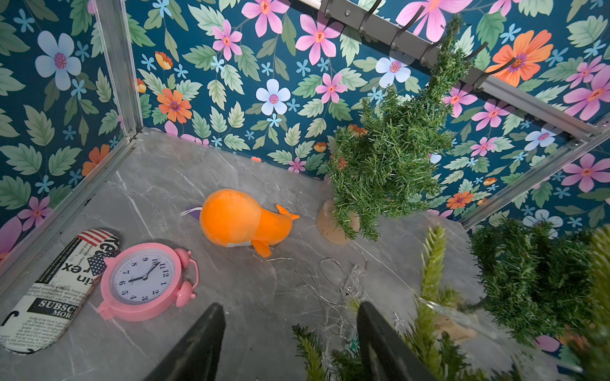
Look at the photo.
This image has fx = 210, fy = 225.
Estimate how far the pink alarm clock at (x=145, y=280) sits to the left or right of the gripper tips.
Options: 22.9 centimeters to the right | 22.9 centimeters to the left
22.9 centimeters to the left
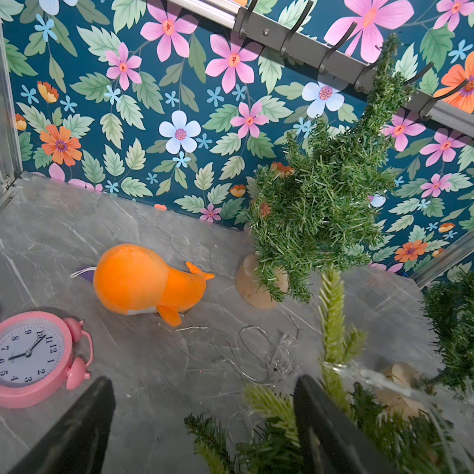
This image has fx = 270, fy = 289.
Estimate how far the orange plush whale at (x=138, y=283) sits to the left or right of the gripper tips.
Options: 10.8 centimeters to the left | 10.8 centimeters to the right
10.8 centimeters to the left
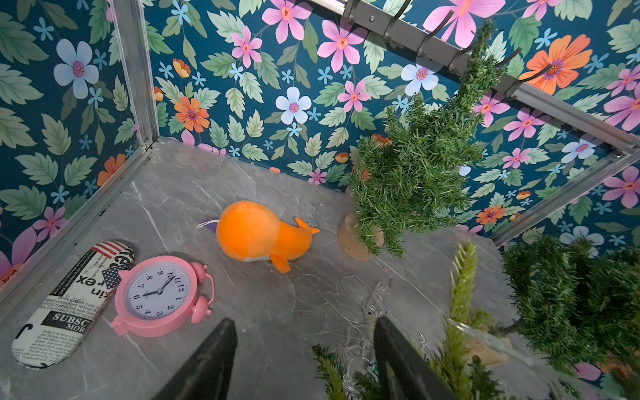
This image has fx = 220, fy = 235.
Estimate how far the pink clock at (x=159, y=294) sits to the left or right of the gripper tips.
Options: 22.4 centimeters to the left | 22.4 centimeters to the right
22.4 centimeters to the left
